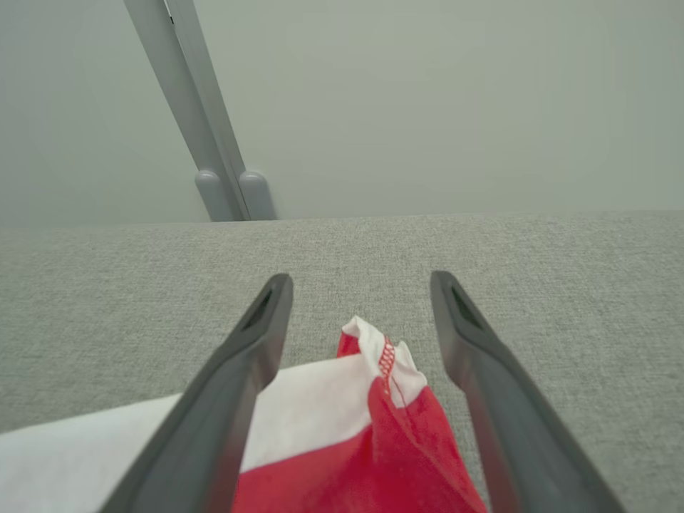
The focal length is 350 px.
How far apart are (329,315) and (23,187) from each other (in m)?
0.627

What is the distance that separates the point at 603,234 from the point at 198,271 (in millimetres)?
261

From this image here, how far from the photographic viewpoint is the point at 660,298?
183 millimetres

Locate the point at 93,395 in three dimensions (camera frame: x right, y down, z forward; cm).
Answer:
(-10.9, 6.1, 15.4)

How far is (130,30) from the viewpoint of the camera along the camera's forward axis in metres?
0.385

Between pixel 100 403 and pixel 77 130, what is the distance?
18.64 inches

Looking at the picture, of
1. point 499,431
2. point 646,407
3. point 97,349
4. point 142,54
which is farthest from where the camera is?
point 142,54

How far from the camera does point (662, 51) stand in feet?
1.220

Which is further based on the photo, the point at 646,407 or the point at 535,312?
the point at 535,312

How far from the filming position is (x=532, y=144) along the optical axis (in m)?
0.459

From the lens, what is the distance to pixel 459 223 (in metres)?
0.239

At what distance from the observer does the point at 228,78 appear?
16.25 inches

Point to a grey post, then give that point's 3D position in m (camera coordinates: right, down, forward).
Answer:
(227,192), at (-0.170, -0.094, 0.528)

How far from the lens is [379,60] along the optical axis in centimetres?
39.4

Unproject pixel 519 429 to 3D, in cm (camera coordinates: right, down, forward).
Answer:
(3.1, 3.1, 6.1)

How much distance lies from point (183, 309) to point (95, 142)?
434mm

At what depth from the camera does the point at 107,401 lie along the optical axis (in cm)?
15.1

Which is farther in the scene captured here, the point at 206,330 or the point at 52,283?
the point at 52,283
